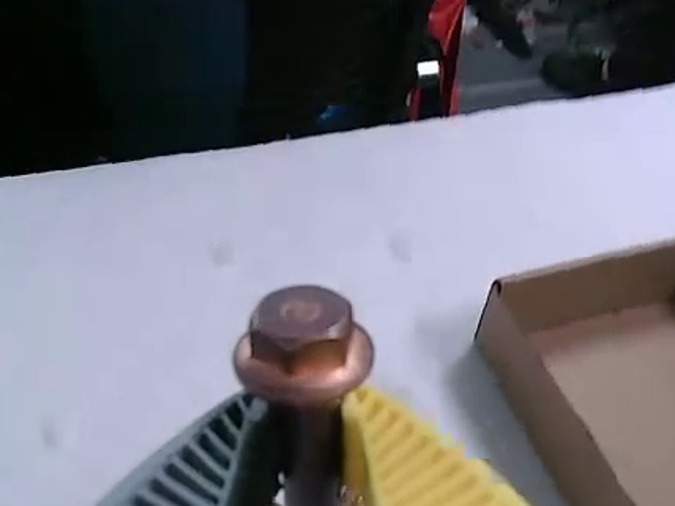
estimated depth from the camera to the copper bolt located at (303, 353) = 10.4 cm
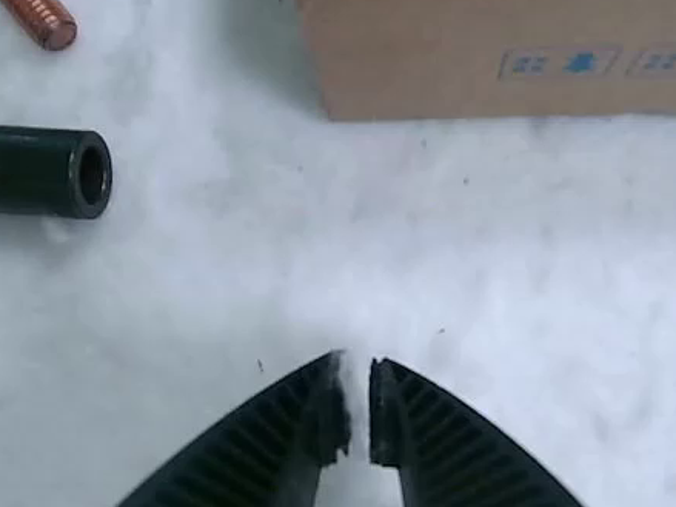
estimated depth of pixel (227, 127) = 16.3 cm
